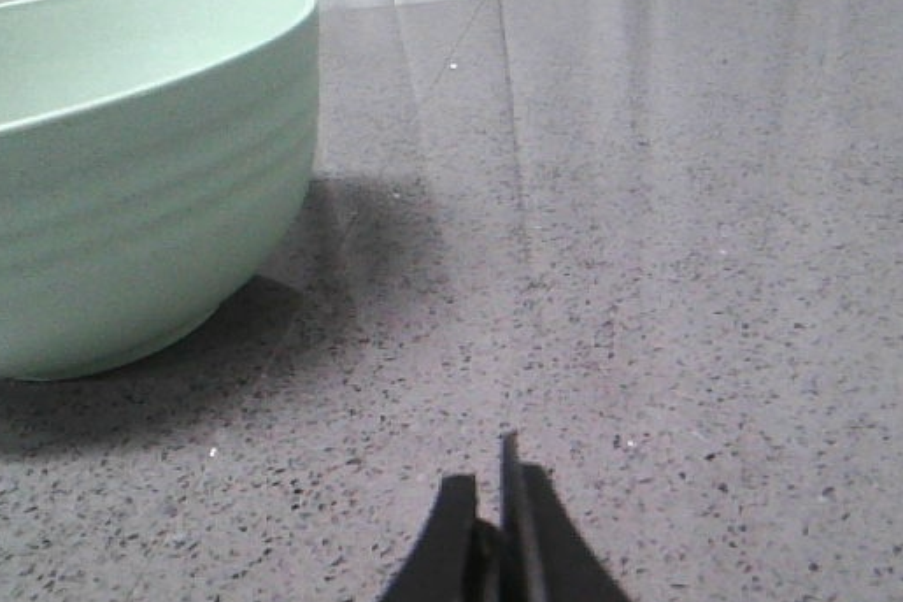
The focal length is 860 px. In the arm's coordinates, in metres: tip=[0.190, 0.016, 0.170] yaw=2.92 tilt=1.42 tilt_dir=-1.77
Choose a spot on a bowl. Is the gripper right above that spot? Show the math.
Bowl: at (100, 197)
Going straight down, the gripper lands: below the picture
Error right in the picture ≈ -0.093 m
Error up in the picture ≈ 0.110 m
Picture right, in the arm's axes = (cos(yaw), sin(yaw)) = (cos(2.92), sin(2.92)) = (-0.976, 0.220)
Picture up, in the arm's axes = (-sin(yaw), cos(yaw)) = (-0.220, -0.976)
Move = error right · picture right + error up · picture up = -0.093 · (-0.976, 0.220) + 0.110 · (-0.220, -0.976) = (0.067, -0.128) m
Target = tip + move = (0.190, 0.016) + (0.067, -0.128) = (0.257, -0.112) m
Distance to move = √(0.067² + (-0.128)²) = 0.144 m
Lined up (within 0.02 m)? 0.144 ≥ 0.02, so no
